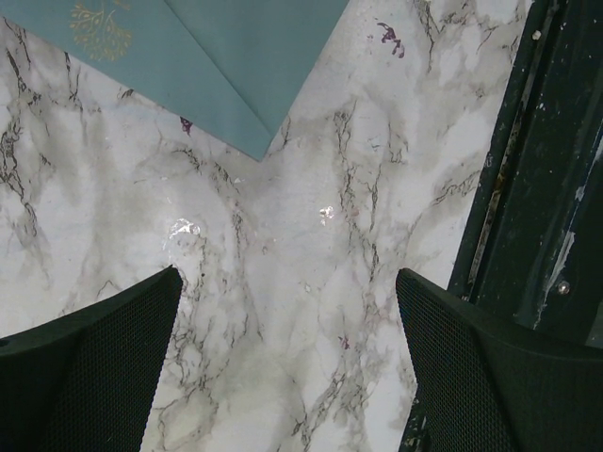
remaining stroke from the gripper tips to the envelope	5 in
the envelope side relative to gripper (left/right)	left
